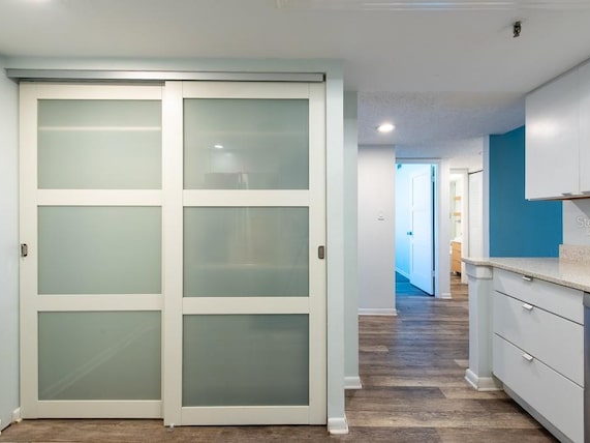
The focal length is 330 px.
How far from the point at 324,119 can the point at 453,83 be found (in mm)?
1026

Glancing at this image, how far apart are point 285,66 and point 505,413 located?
8.75ft

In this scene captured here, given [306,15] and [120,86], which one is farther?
[120,86]

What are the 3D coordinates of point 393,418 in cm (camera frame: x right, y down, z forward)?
(64, 127, 210)

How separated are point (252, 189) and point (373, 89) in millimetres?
1221

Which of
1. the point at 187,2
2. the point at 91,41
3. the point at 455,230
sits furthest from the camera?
the point at 455,230

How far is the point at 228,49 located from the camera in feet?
6.30

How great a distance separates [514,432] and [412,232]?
175 inches

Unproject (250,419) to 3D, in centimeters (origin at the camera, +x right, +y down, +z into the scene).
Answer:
(-28, 124, 207)

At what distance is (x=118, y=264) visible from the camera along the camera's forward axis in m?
2.14

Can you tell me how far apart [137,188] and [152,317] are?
0.83 m

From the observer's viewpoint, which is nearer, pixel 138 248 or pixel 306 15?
pixel 306 15

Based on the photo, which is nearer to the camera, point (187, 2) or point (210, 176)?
point (187, 2)

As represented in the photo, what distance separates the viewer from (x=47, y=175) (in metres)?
2.15

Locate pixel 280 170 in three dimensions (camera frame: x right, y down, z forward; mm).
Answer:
(-89, -327, 2102)

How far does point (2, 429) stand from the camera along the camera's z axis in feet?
6.68

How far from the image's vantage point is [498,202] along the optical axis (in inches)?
154

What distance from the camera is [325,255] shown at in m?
2.05

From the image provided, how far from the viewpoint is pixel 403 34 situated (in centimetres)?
172

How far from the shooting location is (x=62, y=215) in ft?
7.05

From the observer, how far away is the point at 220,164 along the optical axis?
2.11 meters

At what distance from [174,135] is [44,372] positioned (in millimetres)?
1711

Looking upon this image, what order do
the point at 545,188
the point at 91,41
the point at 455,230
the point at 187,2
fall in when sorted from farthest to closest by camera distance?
1. the point at 455,230
2. the point at 545,188
3. the point at 91,41
4. the point at 187,2
